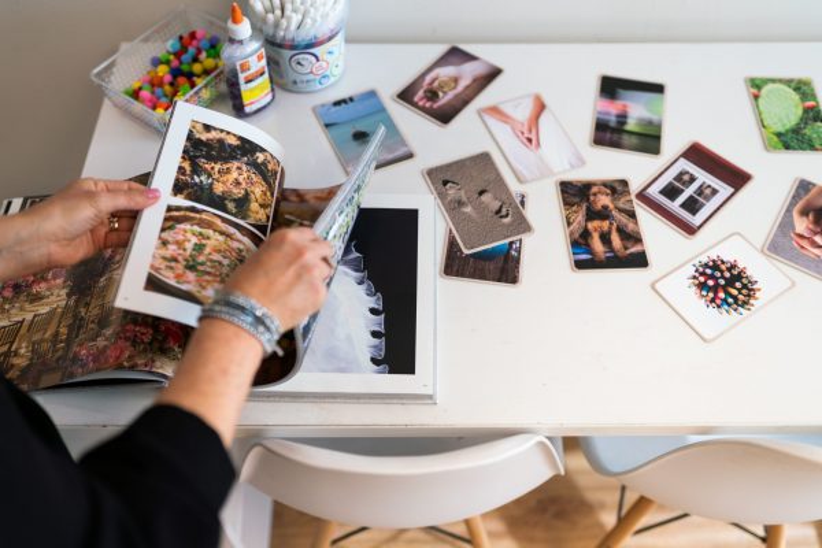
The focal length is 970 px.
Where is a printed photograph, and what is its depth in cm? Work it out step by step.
Position in the image: (722, 287)
Edge pixels: (667, 303), (778, 269)
Span in the image = √((778 - 667)² + (303 - 269)²) = 116 px
True span ≈ 12.2 cm
Distance from the camera = focal length · true span / span in the image = 970 · 12.2 / 116 = 102.0 cm
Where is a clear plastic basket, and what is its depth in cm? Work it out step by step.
Position in the image: (141, 63)
Edge pixels: (108, 99), (223, 22)
Span in the image = √((223 - 108)² + (99 - 22)²) = 138 px
True span ≈ 16.8 cm
Distance from the camera = focal length · true span / span in the image = 970 · 16.8 / 138 = 118.1 cm
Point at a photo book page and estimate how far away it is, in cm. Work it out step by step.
Position in the image: (202, 214)
Edge pixels: (155, 315), (240, 123)
Span in the image = √((240 - 155)² + (315 - 123)²) = 210 px
True span ≈ 20.7 cm
Distance from the camera = focal length · true span / span in the image = 970 · 20.7 / 210 = 95.6 cm
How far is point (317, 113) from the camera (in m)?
1.148
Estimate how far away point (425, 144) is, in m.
1.123
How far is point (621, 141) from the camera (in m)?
1.126
